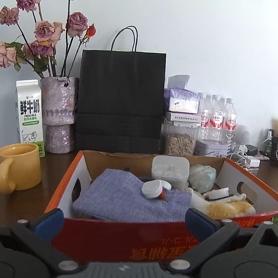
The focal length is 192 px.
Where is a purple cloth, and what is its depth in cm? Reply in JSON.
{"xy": [126, 196], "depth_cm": 24.2}
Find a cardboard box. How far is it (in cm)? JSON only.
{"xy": [121, 238], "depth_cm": 18.2}
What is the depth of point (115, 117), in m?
0.56
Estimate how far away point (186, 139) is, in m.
0.58
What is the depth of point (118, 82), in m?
0.53
